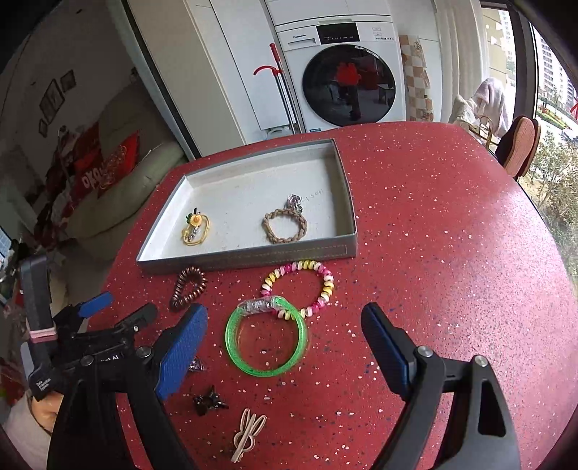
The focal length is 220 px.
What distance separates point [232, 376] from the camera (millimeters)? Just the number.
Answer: 179
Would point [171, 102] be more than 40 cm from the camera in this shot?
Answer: Yep
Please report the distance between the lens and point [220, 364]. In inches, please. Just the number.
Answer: 7
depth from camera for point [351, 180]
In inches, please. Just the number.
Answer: 12
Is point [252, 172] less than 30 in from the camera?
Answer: Yep
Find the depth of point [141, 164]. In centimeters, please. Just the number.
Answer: 88
